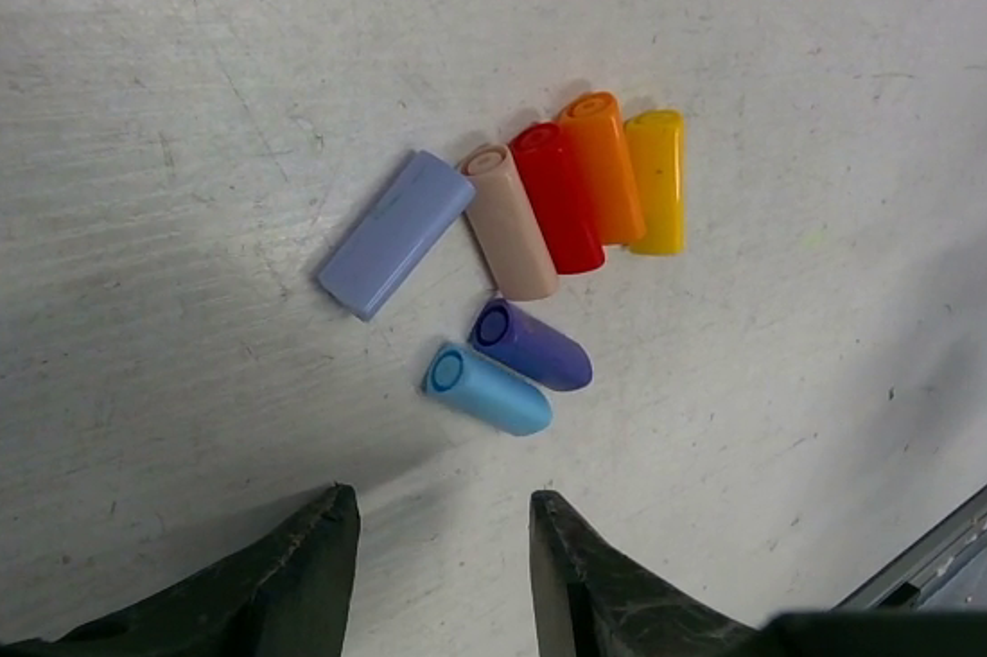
The separation between the fingertips and the lavender cap seen at <393, 236> measures 5.7 cm.
I need to move sideways to line up with the orange cap seen at <602, 167>, and the move is 3.2 cm right.
The along-axis distance from the fingertips to the orange cap seen at <602, 167> works out to 4.8 cm.
Distance from the claw tips to the beige cap seen at <510, 221> is estimated at 5.9 cm.
To center on the yellow cap seen at <659, 178>, the arm must translate right.
The arm's lateral step to align the jaws with the light blue cap seen at <489, 388> is 1.0 cm right.
Horizontally, the purple cap seen at <530, 341> is offset from the gripper to the right.
